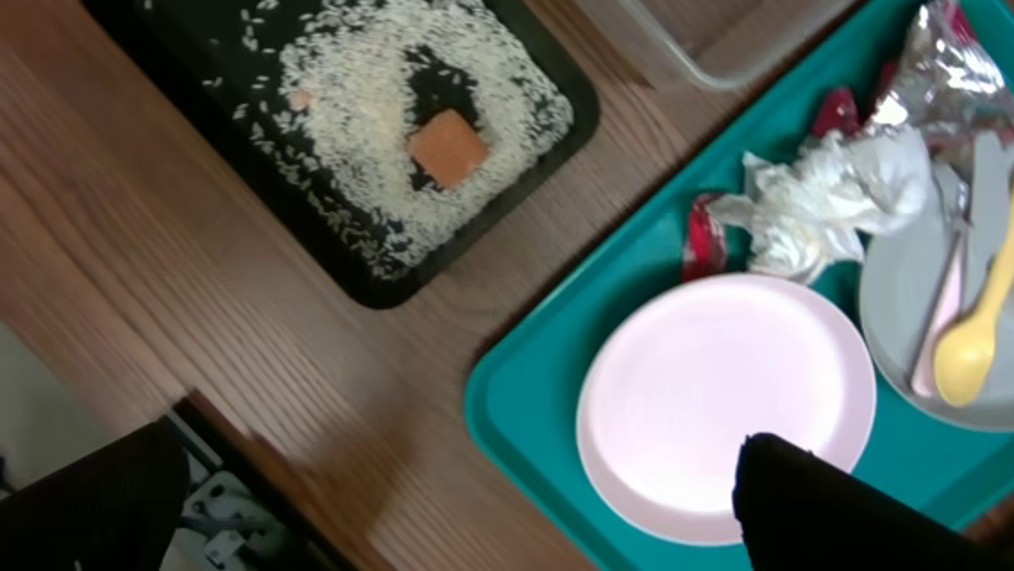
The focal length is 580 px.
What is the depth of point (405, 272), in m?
0.381
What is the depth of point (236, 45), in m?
0.362
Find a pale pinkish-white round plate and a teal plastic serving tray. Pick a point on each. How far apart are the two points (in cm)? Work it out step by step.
Pale pinkish-white round plate: pixel (734, 362), depth: about 37.9 cm
Teal plastic serving tray: pixel (948, 469), depth: about 39.0 cm
Difference in the image plane: about 17.0 cm
Depth difference = 39.0 - 37.9 = 1.1 cm
Straight-line distance = sqrt(difference in the image plane^2 + depth difference^2) = sqrt(17.0^2 + 1.1^2) = 17.0 cm
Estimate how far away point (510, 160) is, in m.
0.368
